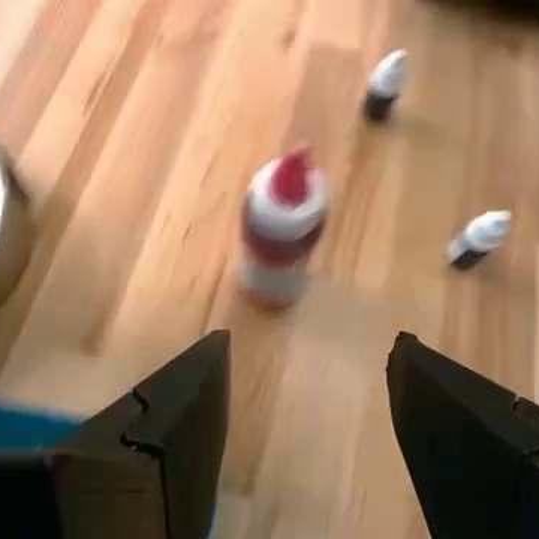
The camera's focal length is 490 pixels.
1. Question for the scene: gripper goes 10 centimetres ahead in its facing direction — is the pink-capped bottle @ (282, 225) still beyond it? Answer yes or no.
No
